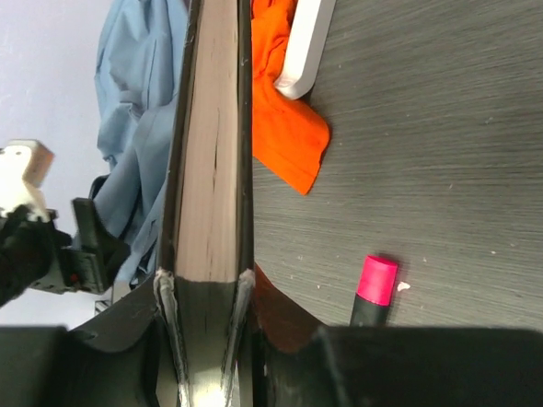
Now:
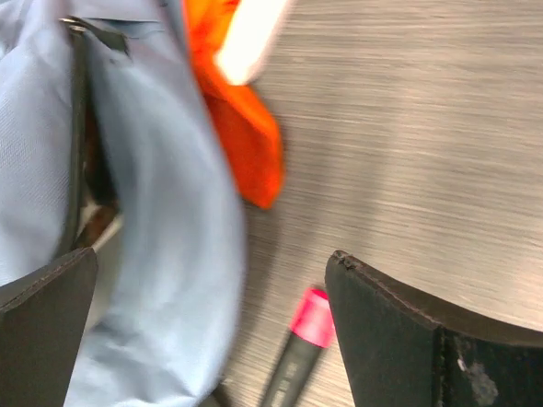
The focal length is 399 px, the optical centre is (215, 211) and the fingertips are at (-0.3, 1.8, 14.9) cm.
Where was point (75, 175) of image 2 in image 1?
[171, 171]
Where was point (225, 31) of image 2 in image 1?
[280, 61]
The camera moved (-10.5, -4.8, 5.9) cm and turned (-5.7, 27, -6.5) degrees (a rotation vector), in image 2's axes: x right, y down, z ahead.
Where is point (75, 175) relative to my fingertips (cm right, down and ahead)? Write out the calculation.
In image 1: (171, 171)
Lens distortion: small
With the camera's turn undone = (171, 171) rotated by (5.7, -27, 6.5) degrees = (-41, 100)
Disparity in x = -41 − 75 = -116 px
Pixels from centre = -41 − 215 = -256 px
Depth = (focal length × move right − pixels from centre × move ahead) ÷ disparity = (399 × (-10.5) − (-256) × 5.9) ÷ (-116) = (-4189.5 − (-1510.4)) ÷ (-116) = -2679.1 ÷ (-116) = 23.1 cm
Right of the camera = (x − centre x) × depth ÷ focal length = (75 − 215) × 23.1 ÷ 399 = -8.1 cm
Down from the camera = (y − centre y) × depth ÷ focal length = (175 − 211) × 23.1 ÷ 399 = -2.1 cm
Offset = (right, down, depth) − fingertips = (-8.1, -2.1, 23.1) − (-0.3, 1.8, 14.9) = (-7.8, -3.9, 8.2) cm
Between the fingers? no
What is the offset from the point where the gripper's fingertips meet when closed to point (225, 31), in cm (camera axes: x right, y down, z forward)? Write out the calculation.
In image 1: (280, 61)
Lens distortion: small
With the camera's turn undone = (280, 61) rotated by (5.7, -27, 6.5) degrees = (107, 6)
Disparity in x = 107 − 225 = -118 px
Pixels from centre = 107 − 215 = -108 px
Depth = (focal length × move right − pixels from centre × move ahead) ÷ disparity = (399 × (-10.5) − (-108) × 5.9) ÷ (-118) = (-4189.5 − (-637.2)) ÷ (-118) = -3552.3 ÷ (-118) = 30.1 cm
Right of the camera = (x − centre x) × depth ÷ focal length = (225 − 215) × 30.1 ÷ 399 = 0.8 cm
Down from the camera = (y − centre y) × depth ÷ focal length = (31 − 211) × 30.1 ÷ 399 = -13.6 cm
Offset = (right, down, depth) − fingertips = (0.8, -13.6, 30.1) − (-0.3, 1.8, 14.9) = (1.1, -15.4, 15.2) cm
Between the fingers? no
